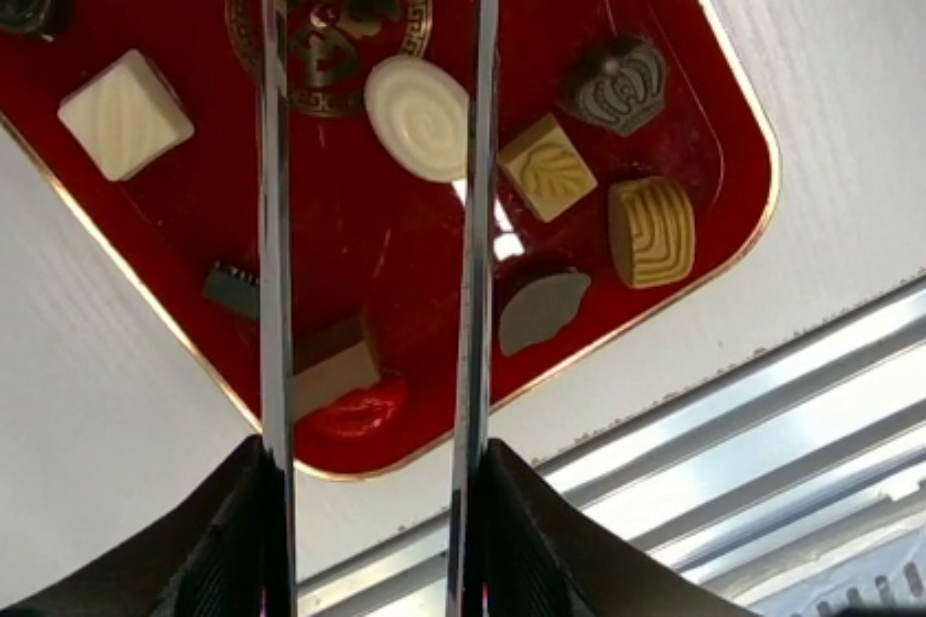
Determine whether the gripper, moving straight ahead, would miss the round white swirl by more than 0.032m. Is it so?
no
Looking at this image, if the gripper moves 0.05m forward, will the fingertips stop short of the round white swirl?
yes
